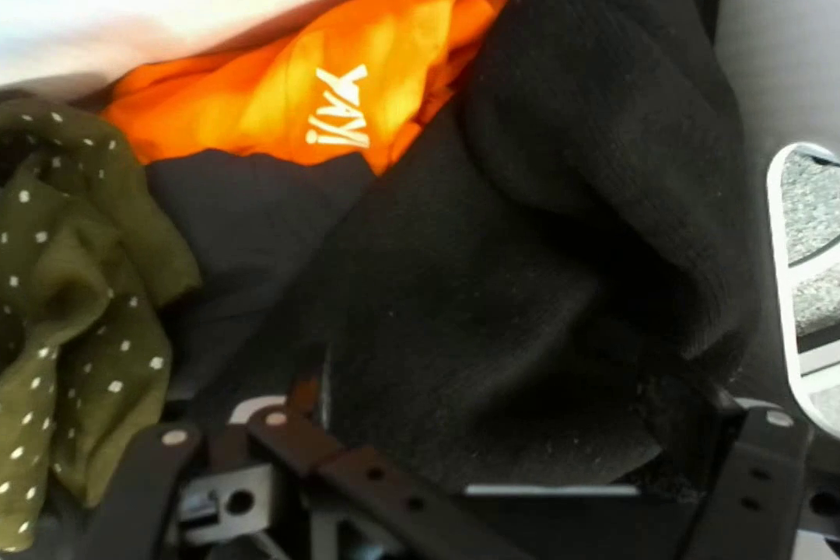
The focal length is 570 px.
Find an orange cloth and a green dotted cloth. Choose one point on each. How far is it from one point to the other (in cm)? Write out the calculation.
Orange cloth: at (358, 86), depth ≈ 19.3 cm
Green dotted cloth: at (87, 281), depth ≈ 18.3 cm
Offset across the image ≈ 10.9 cm
Depth offset = 19.3 − 18.3 = 1.0 cm
Distance = √(offset across the image² + depth offset²) = √(10.9² + 1.0²) = 10.9 cm
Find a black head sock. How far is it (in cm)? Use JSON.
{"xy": [452, 281], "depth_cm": 18.6}
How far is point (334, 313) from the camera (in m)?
0.188
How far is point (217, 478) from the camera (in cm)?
10.8
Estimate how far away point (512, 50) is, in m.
0.173
